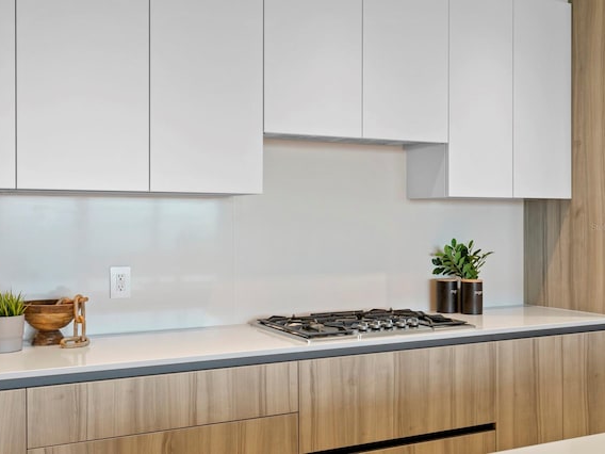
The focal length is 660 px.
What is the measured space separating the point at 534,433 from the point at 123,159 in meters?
1.95

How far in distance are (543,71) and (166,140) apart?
183cm

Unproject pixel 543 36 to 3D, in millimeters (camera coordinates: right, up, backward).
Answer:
(1115, 879, -3094)

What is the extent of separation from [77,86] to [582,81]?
225cm

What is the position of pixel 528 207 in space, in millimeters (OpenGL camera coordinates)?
(1164, 101, -3441)

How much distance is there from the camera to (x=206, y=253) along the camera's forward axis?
2.68m

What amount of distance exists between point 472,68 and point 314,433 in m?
1.67

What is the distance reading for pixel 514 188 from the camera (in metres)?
3.00

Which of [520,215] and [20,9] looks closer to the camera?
[20,9]

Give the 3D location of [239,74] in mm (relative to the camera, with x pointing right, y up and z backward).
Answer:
(-229, 552, -2397)

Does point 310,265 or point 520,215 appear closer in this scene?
point 310,265

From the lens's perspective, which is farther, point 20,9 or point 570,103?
point 570,103

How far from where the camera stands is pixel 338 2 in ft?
8.49

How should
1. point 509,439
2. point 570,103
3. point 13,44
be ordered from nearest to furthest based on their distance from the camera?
point 13,44
point 509,439
point 570,103

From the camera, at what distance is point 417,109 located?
2.75 meters

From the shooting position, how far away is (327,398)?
228 centimetres

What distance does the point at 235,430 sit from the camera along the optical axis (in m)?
2.13

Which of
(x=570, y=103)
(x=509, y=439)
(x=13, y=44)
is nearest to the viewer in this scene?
(x=13, y=44)

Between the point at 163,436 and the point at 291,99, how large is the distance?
1.27 metres

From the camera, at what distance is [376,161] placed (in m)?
3.05

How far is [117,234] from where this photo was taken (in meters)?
2.52

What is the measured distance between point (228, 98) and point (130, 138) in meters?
0.38

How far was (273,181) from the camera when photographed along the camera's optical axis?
2813 millimetres
